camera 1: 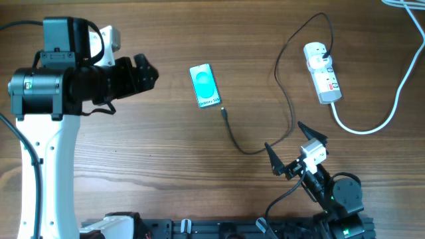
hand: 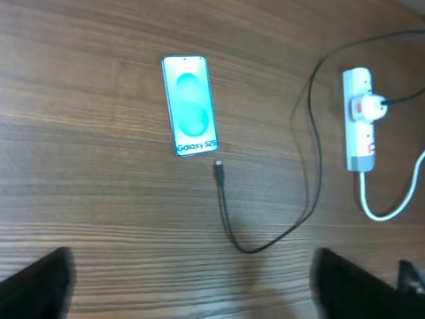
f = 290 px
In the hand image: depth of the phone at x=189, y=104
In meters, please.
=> 0.421 meters
